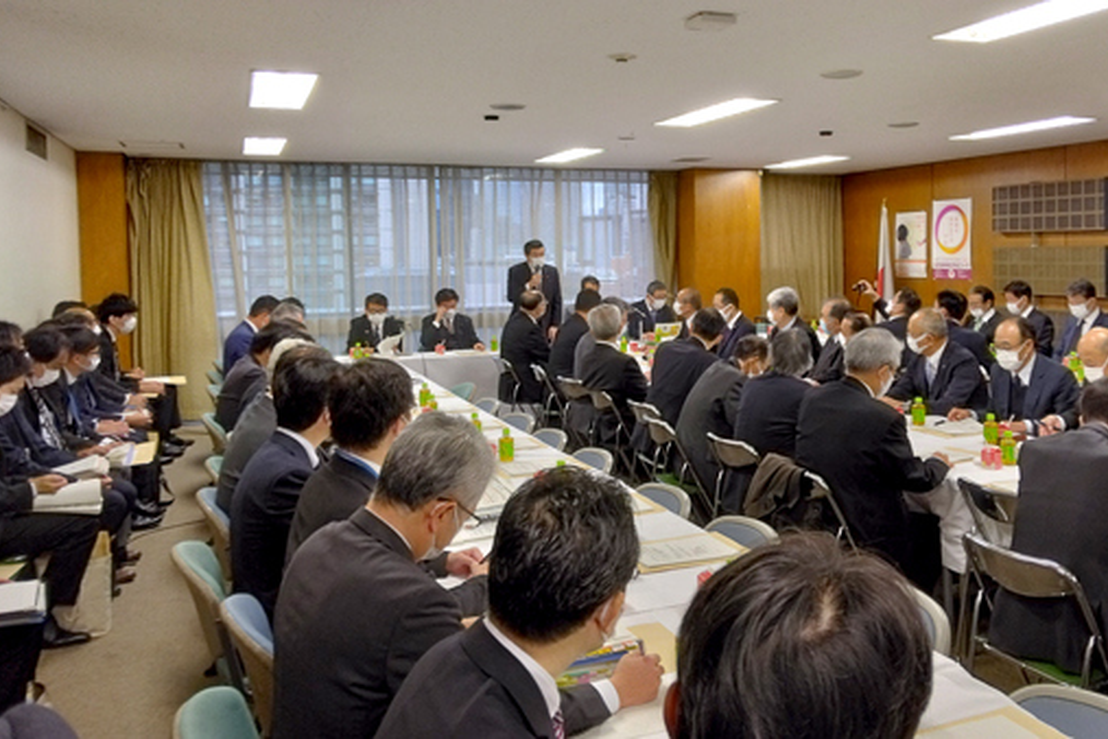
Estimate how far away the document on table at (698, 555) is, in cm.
310.0
